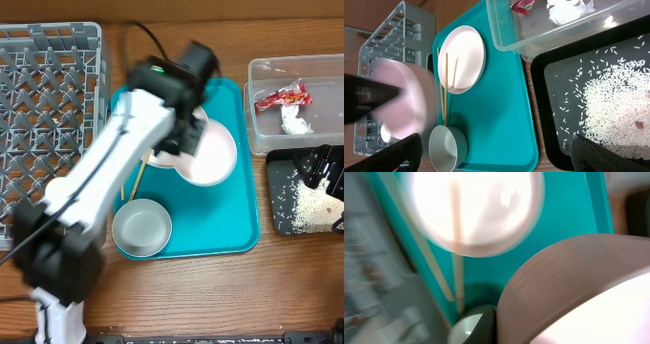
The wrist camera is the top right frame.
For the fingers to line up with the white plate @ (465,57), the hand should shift 8.5 centimeters left.
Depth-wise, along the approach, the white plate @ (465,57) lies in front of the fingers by 35.0 centimeters.
